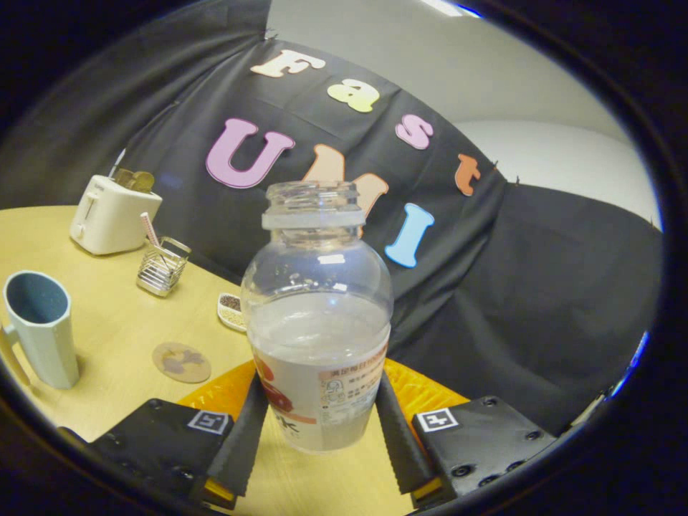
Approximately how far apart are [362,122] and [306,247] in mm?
1024

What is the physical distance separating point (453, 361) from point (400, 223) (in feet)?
2.318

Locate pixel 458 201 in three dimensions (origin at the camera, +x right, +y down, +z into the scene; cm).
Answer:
(57.0, -32.2, 104.3)

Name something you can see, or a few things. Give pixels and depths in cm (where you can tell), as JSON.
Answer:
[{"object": "wooden table", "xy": [112, 322]}, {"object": "clear open bottle", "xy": [317, 314]}, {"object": "wire holder", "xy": [163, 267]}, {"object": "pale blue-green cup", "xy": [41, 330]}, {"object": "round brownish coaster", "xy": [180, 362], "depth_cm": 19.5}, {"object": "white toaster", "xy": [110, 213]}]

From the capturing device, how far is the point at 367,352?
0.085 metres

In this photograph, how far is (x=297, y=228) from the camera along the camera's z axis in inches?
3.34

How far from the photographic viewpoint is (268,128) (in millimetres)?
742

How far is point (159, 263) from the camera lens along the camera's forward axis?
313 millimetres

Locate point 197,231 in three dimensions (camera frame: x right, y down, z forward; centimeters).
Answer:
(-50.7, -11.1, 70.3)

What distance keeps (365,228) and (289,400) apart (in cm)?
83.5

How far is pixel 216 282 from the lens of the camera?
19.49 inches

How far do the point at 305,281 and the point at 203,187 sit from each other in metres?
0.832

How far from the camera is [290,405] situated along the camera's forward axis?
87 mm

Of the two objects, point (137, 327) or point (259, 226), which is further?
point (259, 226)

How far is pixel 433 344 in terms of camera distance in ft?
3.034

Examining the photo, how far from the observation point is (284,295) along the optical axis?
8.3cm

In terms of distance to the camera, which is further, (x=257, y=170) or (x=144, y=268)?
(x=257, y=170)

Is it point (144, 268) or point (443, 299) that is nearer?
point (144, 268)
